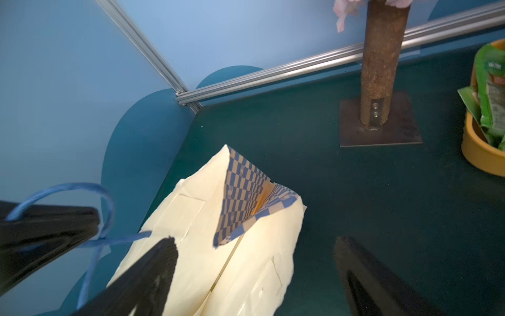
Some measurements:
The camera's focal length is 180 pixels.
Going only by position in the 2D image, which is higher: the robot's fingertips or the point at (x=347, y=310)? the robot's fingertips
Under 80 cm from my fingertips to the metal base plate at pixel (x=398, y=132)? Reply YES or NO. YES
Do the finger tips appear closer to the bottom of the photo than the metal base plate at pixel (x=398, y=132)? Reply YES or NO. YES
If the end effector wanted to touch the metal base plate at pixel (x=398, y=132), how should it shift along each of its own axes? right by 30.2 cm, down by 4.8 cm, forward by 28.4 cm
